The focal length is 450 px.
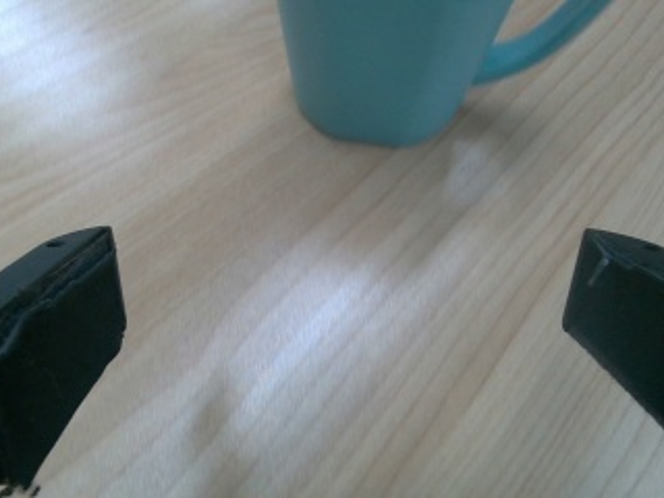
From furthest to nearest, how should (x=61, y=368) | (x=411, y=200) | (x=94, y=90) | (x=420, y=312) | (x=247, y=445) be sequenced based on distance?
(x=94, y=90)
(x=411, y=200)
(x=420, y=312)
(x=247, y=445)
(x=61, y=368)

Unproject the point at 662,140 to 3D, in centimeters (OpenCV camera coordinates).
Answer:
(13.7, -4.5, 19.0)

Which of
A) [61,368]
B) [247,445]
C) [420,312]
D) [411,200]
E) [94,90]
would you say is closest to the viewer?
[61,368]

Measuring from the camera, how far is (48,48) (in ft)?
0.684

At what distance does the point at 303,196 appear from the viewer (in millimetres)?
171

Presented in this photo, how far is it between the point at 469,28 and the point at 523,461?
12.7 cm

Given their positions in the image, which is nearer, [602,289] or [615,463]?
[602,289]

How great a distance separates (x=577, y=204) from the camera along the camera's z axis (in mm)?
173

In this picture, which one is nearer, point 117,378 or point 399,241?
point 117,378

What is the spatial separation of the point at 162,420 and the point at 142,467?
0.014 metres

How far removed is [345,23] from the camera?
0.133 m

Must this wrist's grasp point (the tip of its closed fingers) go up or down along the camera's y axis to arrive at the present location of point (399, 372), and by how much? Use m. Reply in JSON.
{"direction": "down", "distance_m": 0.036}

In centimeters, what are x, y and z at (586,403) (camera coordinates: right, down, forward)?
(7.7, 4.7, 13.9)

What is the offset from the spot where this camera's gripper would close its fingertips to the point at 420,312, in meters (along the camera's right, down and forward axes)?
(0.023, 0.019, 0.039)

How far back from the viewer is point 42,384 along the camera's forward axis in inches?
2.42

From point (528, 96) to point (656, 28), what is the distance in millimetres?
87

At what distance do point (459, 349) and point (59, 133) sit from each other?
0.179 metres

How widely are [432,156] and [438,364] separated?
0.084m

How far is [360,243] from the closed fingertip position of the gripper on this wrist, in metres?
0.051

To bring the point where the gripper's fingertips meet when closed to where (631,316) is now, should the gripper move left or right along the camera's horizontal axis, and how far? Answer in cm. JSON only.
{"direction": "right", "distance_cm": 4.2}

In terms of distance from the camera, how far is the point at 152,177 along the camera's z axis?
6.84 inches

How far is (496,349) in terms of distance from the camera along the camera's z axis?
0.146 meters

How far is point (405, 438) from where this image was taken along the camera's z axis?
132 mm

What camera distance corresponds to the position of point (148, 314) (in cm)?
14.7

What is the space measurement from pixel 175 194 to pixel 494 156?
0.417 ft

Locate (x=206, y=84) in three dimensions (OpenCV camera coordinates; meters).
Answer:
(-0.056, -0.074, 0.200)

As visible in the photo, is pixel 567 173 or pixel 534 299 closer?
pixel 534 299
